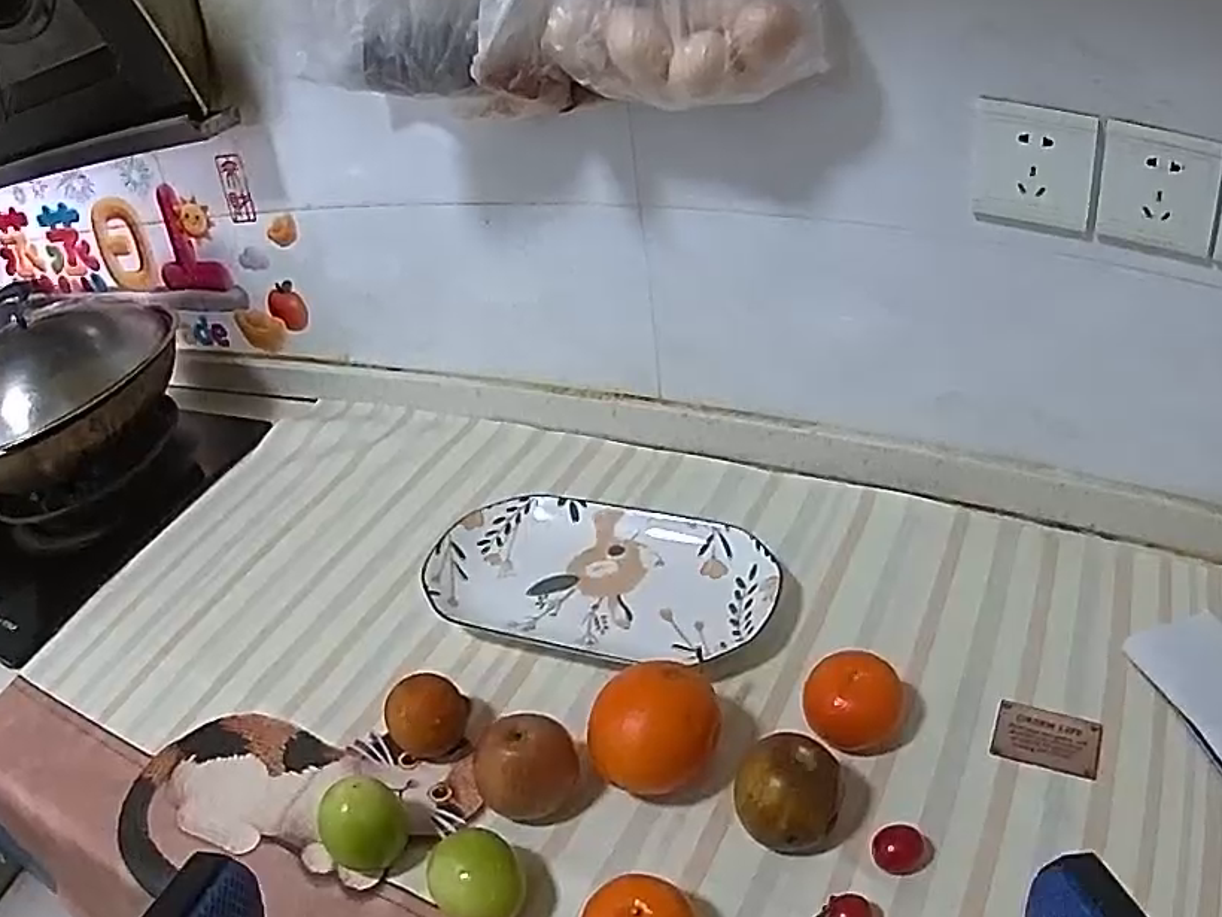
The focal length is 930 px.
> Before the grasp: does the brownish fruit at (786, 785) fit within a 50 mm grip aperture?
No
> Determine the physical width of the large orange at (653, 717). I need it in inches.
About 3 in, judging by the image.
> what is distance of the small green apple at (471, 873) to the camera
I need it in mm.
The depth is 521 mm.
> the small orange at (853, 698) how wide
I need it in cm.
I'd put it at 7 cm.
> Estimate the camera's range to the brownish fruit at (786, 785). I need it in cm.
Roughly 53 cm from the viewpoint.
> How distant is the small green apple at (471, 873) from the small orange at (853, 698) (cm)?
Somewhere around 26 cm.
